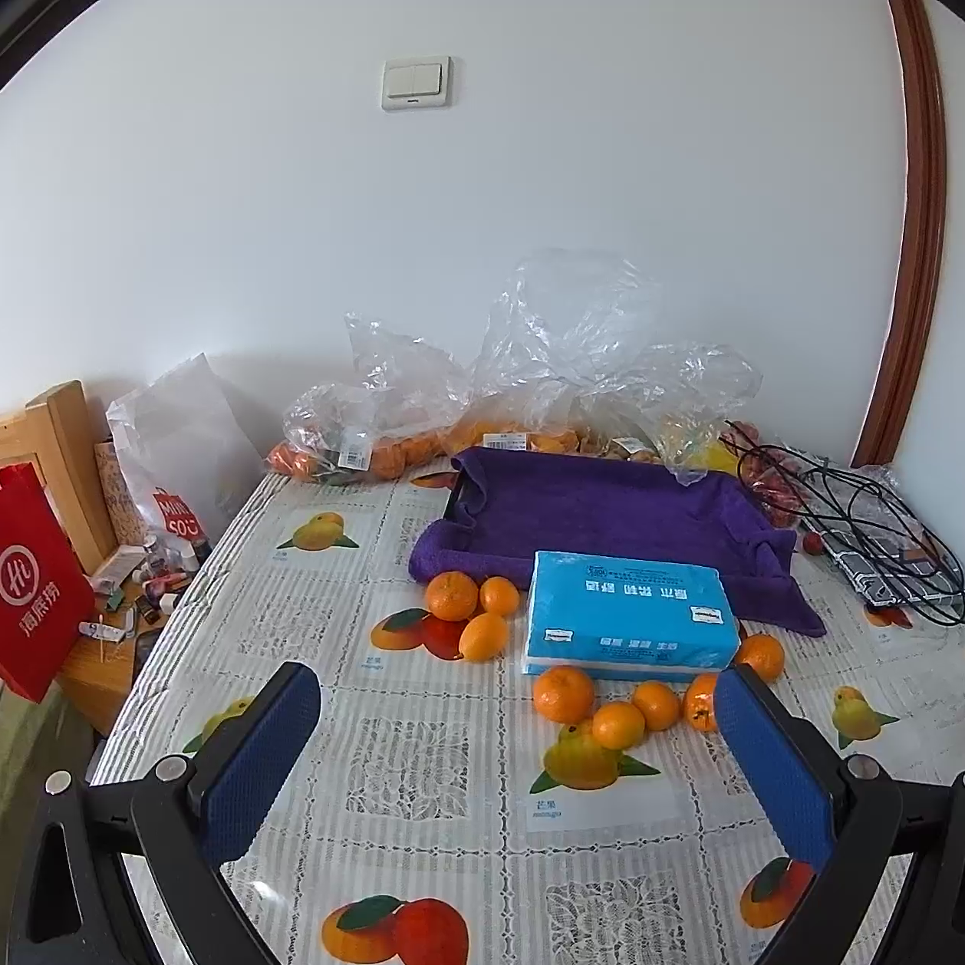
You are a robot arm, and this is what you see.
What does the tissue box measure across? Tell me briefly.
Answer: Somewhere near 9.3 centimetres.
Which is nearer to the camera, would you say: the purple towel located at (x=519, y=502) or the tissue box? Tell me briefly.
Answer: The tissue box.
